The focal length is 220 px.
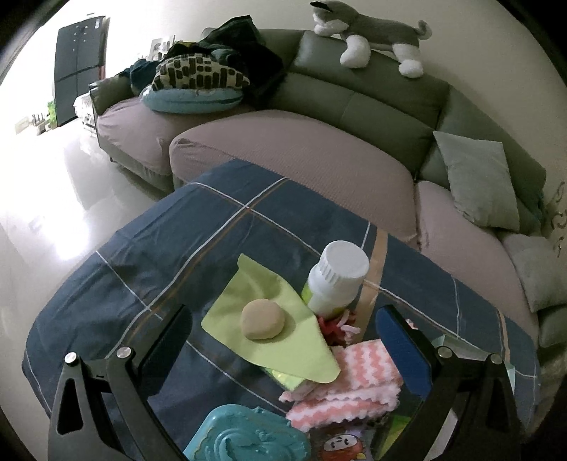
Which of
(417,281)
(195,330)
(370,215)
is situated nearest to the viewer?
(195,330)

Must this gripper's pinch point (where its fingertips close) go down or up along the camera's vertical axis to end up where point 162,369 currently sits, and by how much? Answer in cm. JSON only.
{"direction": "down", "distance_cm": 1.7}

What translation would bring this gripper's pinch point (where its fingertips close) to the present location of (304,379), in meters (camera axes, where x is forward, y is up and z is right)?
(0.028, -0.080, 0.019)

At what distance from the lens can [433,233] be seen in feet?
1.547

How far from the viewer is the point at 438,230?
1.580ft

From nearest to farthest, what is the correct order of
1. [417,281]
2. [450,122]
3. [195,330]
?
[195,330] < [417,281] < [450,122]

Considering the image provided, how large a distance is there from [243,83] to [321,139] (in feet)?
1.406

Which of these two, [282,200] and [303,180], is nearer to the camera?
[282,200]

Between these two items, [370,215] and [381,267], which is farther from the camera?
[370,215]

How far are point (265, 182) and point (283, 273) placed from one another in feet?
0.664

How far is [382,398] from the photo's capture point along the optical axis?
0.140 metres

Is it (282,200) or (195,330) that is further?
(282,200)

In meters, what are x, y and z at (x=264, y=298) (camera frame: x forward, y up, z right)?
(0.255, -0.065, -0.021)

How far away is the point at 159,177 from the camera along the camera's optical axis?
2.278 feet

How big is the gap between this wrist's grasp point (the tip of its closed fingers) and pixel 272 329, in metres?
0.104

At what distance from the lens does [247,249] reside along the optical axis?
0.288m

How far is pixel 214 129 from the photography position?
56.9 cm

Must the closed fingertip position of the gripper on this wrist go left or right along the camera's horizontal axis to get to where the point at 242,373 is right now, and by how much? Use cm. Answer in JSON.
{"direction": "left", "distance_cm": 4.1}

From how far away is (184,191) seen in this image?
34.0 cm

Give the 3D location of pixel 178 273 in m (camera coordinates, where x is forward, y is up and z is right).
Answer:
(0.243, -0.036, -0.127)

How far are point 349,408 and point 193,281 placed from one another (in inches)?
8.51

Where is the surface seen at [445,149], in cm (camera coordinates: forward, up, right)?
(60.4, 36.2, 62.5)

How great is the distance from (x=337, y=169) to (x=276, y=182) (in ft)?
0.637

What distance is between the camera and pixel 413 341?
2.74 inches

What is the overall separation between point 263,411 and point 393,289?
0.847 ft

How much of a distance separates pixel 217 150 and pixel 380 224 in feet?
1.456

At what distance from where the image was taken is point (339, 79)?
743 mm
